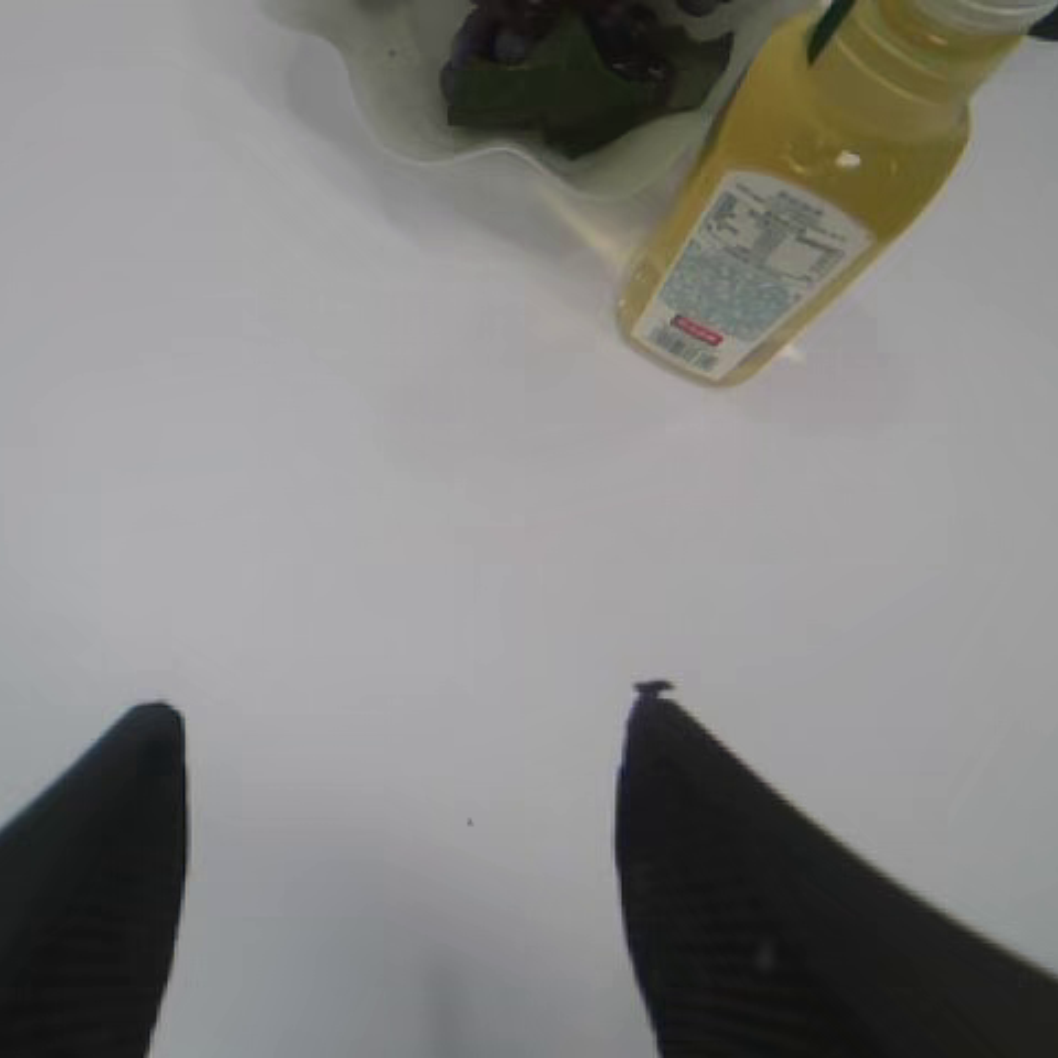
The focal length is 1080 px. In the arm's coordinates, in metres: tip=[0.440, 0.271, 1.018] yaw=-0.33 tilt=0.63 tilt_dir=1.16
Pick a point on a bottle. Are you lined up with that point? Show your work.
Bottle: pixel (840, 133)
Going straight down, the gripper lands at: (344, 782)
Gap right in the picture ~ 0.117 m
Gap up in the picture ~ 0.158 m
Picture right, in the arm's axes = (cos(yaw), sin(yaw)) = (cos(-0.33), sin(-0.33)) = (0.946, -0.324)
Picture up, in the arm's axes = (-sin(yaw), cos(yaw)) = (0.324, 0.946)
Move = gap right * picture right + gap up * picture up = 0.117 * (0.946, -0.324) + 0.158 * (0.324, 0.946) = (0.162, 0.112) m
Goal = tip + move = (0.440, 0.271) + (0.162, 0.112) = (0.602, 0.383) m
Distance to move = sqrt(0.162**2 + 0.112**2) = 0.197 m
Lined up (within 0.02 m)? 0.197 >= 0.02, so no
